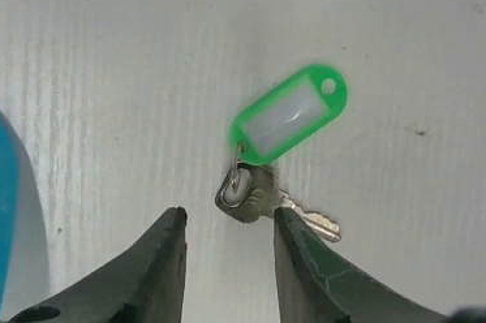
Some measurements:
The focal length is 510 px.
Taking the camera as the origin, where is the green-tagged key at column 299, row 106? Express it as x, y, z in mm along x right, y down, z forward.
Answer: (23, -20, 191)
